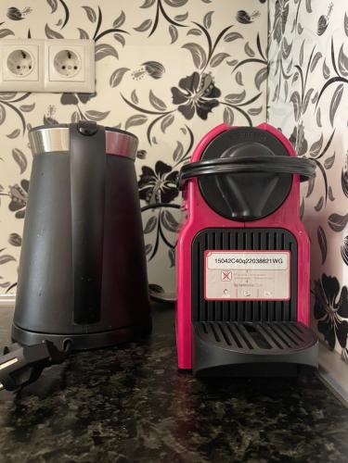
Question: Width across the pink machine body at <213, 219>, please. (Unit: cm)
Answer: Best guess: 12.3 cm.

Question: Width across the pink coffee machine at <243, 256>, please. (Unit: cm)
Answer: Best guess: 12.3 cm.

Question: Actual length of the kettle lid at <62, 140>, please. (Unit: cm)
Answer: It comes to about 11.3 cm.

